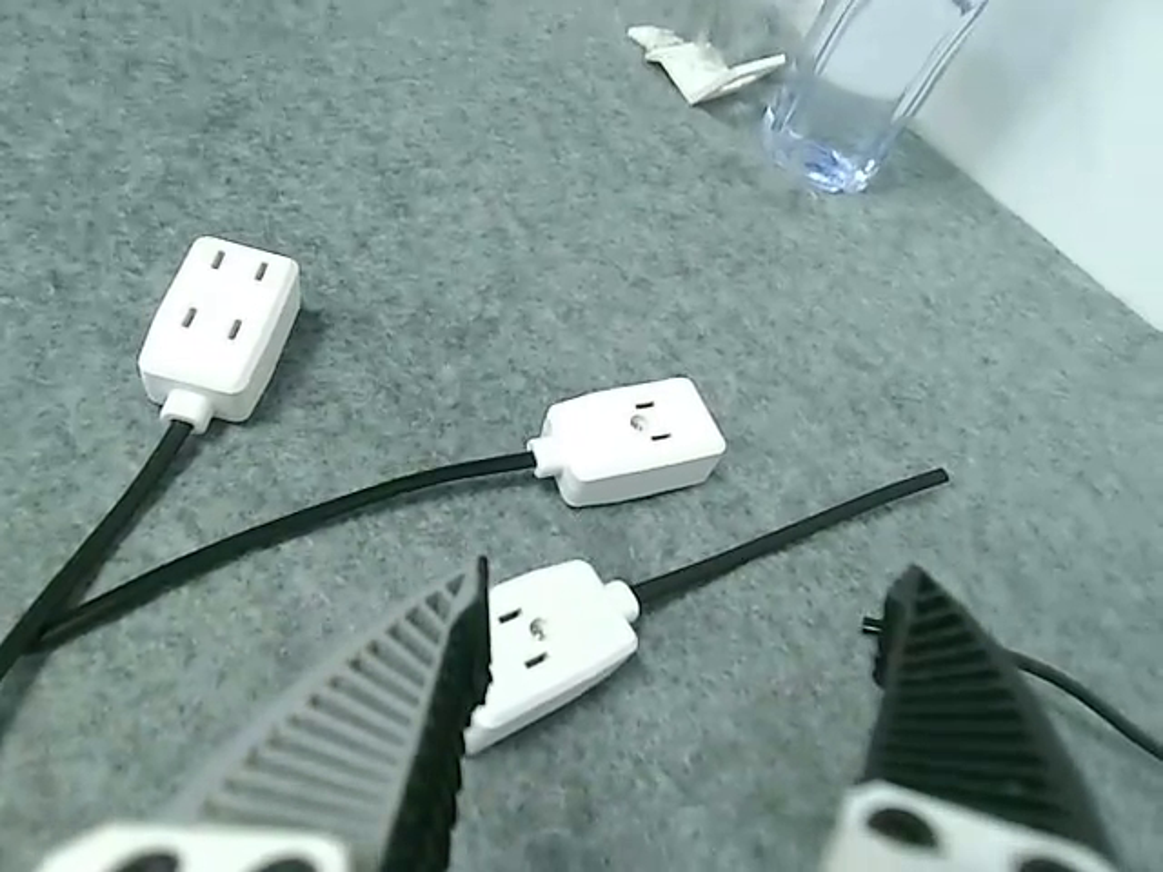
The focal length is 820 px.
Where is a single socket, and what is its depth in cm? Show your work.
Position in the image: (546, 636)
Edges: (501, 584), (567, 703)
Span in the image = √((567 − 501)² + (703 − 584)²) = 136 px
Physical span ≈ 3.1 cm
Distance = focal length × physical span ÷ span in the image = 820 × 3.1 ÷ 136 = 18.7 cm
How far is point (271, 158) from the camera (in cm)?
29.0
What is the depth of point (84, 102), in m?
0.28
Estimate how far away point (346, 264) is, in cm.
27.1
